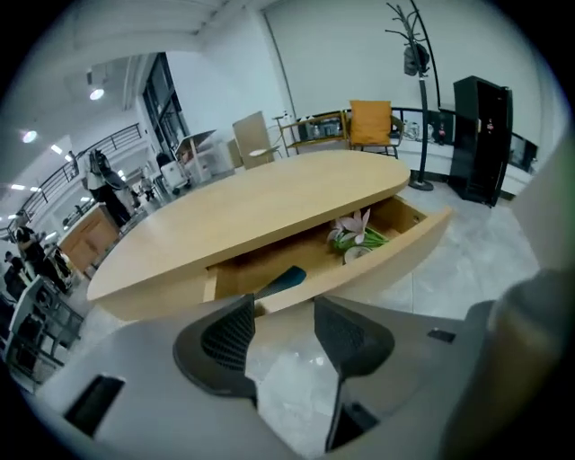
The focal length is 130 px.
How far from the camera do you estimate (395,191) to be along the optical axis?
0.18m

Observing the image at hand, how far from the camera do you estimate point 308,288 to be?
11.0cm

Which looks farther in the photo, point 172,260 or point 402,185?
point 402,185

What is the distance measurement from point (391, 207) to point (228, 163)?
2.72 m

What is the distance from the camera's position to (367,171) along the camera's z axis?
0.795ft

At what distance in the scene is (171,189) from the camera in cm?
190.9

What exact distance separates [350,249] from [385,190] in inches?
4.18

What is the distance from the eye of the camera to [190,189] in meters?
1.89

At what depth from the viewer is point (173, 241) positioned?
0.20 m

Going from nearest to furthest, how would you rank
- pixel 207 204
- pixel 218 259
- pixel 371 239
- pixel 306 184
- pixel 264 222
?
pixel 218 259, pixel 264 222, pixel 371 239, pixel 306 184, pixel 207 204

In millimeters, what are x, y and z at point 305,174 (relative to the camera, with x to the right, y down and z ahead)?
(46, -128, 297)

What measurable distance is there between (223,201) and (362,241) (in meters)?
0.28

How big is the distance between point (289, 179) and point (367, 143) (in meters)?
1.21

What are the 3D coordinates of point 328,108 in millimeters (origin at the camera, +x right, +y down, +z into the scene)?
(513, -1479, 1274)

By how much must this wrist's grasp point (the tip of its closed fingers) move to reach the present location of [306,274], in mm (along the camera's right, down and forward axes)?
(25, 16, 97)

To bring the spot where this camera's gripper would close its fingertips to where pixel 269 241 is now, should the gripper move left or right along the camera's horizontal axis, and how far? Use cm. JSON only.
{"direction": "left", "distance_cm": 2.6}

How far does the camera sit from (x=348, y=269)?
0.377 feet

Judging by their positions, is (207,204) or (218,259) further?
(207,204)

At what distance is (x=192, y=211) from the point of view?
0.972 feet

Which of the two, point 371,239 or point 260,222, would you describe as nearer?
point 260,222

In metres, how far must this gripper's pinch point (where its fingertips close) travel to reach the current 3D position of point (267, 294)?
0.09

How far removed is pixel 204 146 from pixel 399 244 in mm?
3400

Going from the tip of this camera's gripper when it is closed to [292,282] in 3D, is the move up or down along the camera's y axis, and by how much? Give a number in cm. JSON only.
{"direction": "down", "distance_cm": 2.4}

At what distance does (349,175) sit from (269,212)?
17.5 cm

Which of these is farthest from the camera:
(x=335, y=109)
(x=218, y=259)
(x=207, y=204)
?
(x=335, y=109)

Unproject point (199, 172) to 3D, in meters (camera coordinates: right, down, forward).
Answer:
(-1.421, -0.970, 1.933)

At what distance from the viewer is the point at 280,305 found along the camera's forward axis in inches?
4.06
